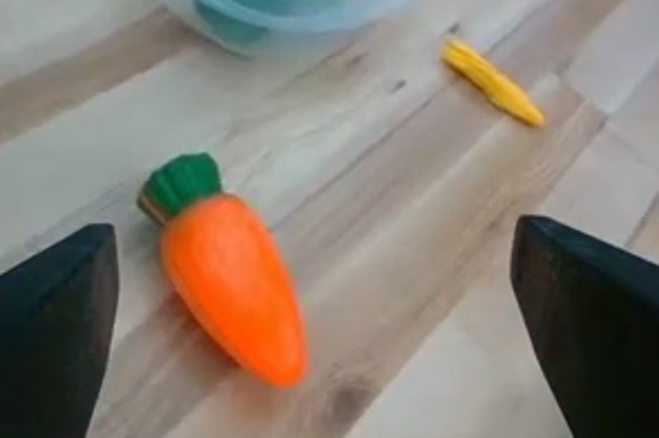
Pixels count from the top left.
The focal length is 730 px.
Width across the orange carrot, please. 3.9 cm
So how long's the orange carrot? 9.2 cm
please estimate depth for the orange carrot 25.3 cm
